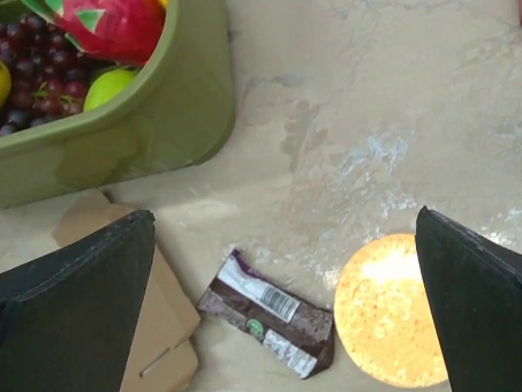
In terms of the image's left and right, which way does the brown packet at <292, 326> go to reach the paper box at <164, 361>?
left

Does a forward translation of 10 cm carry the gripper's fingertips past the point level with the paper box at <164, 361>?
yes

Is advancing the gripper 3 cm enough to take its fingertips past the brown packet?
no

